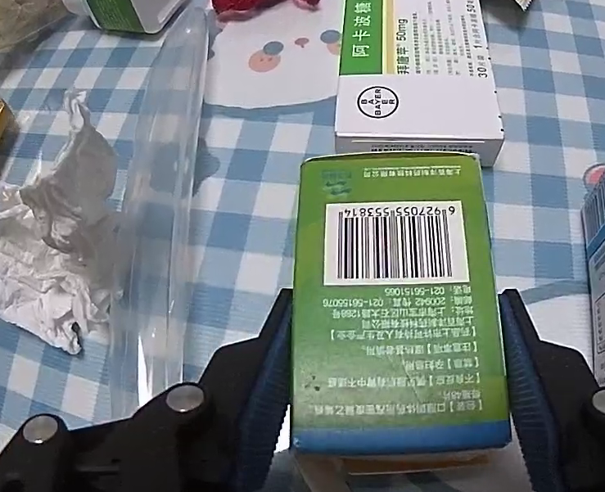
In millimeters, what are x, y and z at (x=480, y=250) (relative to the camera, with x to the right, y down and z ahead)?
(41, 1, 111)

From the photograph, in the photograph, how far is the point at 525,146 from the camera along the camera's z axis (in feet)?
0.605

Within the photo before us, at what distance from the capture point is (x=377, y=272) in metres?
0.113

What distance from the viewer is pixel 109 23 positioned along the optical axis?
238 mm

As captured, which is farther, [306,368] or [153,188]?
[153,188]

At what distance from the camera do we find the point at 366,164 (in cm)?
12.5

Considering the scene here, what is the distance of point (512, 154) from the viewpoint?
184mm

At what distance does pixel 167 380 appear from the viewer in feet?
0.548

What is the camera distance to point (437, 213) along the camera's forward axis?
0.116 m

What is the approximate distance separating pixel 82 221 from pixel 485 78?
0.150 meters

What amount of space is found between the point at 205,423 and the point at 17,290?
0.429 ft

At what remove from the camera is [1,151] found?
22.6 cm

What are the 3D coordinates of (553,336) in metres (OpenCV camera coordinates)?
(0.082, 0.032, 0.153)

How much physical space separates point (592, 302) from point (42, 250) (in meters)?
0.195

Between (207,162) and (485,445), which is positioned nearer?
(485,445)

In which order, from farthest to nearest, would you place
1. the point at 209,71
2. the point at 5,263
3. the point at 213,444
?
the point at 209,71, the point at 5,263, the point at 213,444

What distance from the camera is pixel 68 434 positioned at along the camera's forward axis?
2.97 inches

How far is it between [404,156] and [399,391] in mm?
58

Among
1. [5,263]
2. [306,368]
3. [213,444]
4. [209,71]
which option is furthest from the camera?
[209,71]

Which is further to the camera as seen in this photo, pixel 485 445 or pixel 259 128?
pixel 259 128

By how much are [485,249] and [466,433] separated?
1.67 inches

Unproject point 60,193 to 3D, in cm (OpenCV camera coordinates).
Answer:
(-6.7, -1.2, 12.7)

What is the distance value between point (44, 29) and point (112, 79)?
0.088 metres
